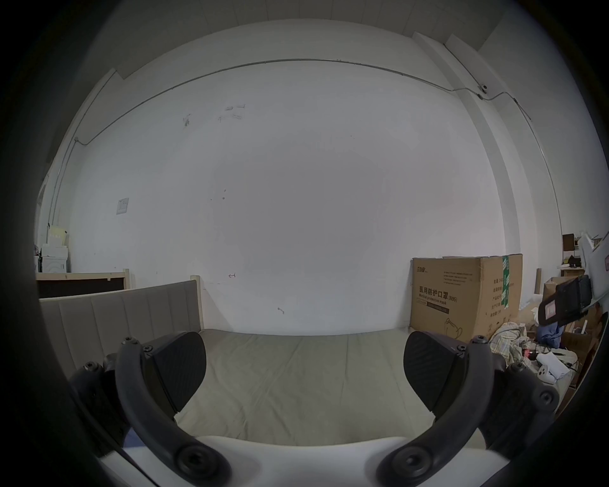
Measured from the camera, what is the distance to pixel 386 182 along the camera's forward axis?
46.48 inches

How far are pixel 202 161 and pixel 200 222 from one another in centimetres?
52.3

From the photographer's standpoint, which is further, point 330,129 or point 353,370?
point 330,129

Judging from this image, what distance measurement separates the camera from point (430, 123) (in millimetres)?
1221

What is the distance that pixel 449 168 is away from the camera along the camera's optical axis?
1.18 m

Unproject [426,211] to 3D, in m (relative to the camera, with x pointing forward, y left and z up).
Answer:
(1.154, -0.919, 0.245)

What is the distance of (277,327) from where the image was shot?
1.11 meters

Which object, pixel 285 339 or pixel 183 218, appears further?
pixel 183 218

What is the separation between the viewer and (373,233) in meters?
1.15

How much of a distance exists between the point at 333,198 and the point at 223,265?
0.87m

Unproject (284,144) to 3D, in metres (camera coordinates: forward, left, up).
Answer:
(1.216, 0.156, 0.754)

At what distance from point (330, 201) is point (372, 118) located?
89.2cm

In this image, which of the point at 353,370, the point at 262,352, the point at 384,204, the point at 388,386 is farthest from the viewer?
the point at 384,204

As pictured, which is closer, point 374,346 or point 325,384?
point 325,384

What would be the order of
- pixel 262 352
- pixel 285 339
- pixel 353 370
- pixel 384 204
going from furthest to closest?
pixel 384 204 > pixel 285 339 > pixel 262 352 > pixel 353 370

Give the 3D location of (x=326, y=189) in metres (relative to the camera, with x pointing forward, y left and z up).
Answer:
(1.181, -0.144, 0.372)

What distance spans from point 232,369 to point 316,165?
132.1 centimetres

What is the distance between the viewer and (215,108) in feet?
4.17

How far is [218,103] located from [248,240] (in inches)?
56.84

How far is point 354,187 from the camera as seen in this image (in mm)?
1180

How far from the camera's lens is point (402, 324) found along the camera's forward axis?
1.10m

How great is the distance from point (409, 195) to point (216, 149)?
1.56m

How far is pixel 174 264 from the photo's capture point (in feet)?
3.76
